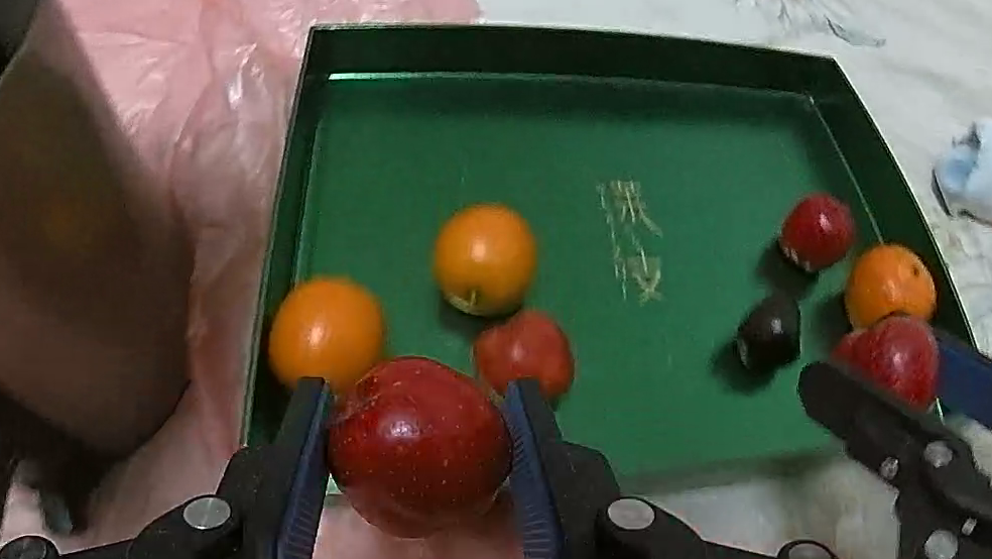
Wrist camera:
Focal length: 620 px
Consider two claims. First: the red apple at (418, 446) is farther from the lens than the small orange at (486, 254). Second: the small orange at (486, 254) is farther from the lens than the red apple. Which one is wrong, the second claim or the first claim? Answer: the first claim
If the red apple gets picked up only if it is not farther from the camera than the small orange at (486, 254), does the red apple get picked up? Answer: yes
Would rotating the camera to the left push the green tray at (653, 163) further from the centre of view? Answer: yes
